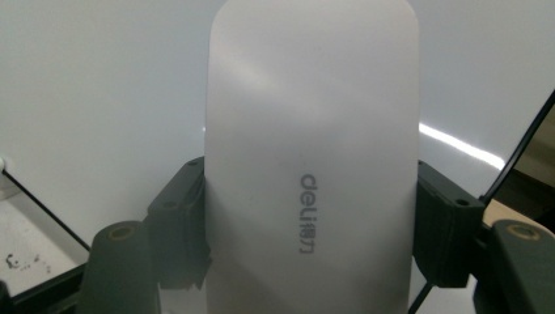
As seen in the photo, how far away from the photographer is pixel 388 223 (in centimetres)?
8.1

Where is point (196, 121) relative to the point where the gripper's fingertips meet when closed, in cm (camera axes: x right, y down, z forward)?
(-5.7, -2.8, 6.0)

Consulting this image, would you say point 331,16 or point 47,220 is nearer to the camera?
point 331,16

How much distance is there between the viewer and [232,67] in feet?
0.270

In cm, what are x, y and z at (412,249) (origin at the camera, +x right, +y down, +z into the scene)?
(4.1, 2.8, 8.4)

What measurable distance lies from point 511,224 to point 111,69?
0.224 metres

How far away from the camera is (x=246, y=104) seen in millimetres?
81

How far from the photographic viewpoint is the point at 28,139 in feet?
0.661

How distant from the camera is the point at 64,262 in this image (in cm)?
19.6

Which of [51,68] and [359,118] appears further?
[51,68]

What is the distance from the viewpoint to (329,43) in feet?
0.262

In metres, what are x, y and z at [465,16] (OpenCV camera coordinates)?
(0.096, -0.072, 0.144)

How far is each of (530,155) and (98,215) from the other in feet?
5.627

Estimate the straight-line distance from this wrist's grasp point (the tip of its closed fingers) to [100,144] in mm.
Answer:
147

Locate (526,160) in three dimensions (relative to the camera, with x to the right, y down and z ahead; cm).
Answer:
(117.8, 1.7, 133.1)

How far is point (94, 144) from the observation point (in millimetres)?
188

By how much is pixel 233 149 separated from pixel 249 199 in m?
0.015

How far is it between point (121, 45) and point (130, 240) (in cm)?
18.1

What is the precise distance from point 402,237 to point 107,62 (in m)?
0.211

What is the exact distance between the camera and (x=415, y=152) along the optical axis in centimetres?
8.0

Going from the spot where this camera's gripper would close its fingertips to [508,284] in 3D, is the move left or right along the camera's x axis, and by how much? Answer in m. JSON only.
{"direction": "right", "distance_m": 0.034}

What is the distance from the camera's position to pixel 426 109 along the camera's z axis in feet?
0.463

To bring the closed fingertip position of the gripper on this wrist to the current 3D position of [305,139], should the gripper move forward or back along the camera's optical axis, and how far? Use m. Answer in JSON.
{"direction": "back", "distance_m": 0.032}

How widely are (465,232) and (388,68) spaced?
0.152 ft

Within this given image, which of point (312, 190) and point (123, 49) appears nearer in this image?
point (312, 190)
